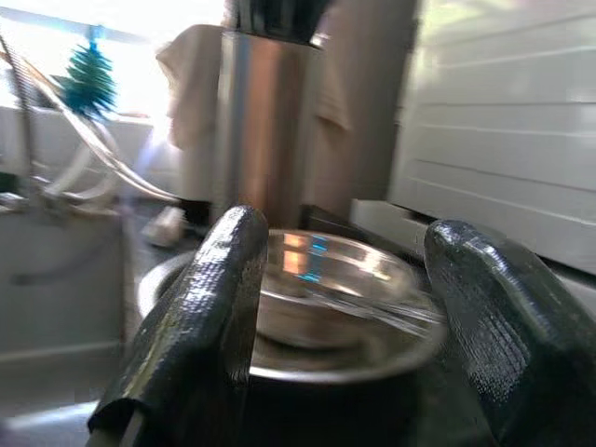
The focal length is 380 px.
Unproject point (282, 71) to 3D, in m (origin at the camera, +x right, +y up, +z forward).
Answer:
(-0.017, 0.163, 0.415)

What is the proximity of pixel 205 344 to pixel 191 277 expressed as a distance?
0.013m

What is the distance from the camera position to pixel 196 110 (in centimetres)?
48.5

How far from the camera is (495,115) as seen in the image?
460mm

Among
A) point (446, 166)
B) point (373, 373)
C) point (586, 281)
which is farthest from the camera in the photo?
point (446, 166)

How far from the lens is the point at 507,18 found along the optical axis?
44.7cm

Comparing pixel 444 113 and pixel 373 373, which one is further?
pixel 444 113

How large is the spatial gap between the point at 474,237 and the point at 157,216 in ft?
1.626

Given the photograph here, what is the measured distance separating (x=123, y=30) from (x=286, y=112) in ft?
1.178

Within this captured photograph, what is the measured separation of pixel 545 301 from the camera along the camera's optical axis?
0.061 meters

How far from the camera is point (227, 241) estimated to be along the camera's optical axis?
0.077 meters

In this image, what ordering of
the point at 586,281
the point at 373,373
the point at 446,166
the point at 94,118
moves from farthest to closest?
the point at 446,166
the point at 94,118
the point at 586,281
the point at 373,373

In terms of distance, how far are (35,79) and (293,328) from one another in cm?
43.6

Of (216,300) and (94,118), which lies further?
(94,118)

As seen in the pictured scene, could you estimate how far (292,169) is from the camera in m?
0.443

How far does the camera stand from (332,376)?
194mm

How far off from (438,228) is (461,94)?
1.577ft

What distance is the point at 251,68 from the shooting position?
1.344 ft

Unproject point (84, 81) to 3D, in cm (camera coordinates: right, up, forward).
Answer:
(-24.2, 15.5, 42.3)

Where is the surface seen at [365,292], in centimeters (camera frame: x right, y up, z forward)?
(5.1, -5.6, 28.1)

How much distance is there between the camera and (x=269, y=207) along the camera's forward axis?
444 mm

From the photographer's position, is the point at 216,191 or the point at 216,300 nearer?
the point at 216,300

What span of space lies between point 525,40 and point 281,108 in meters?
0.293
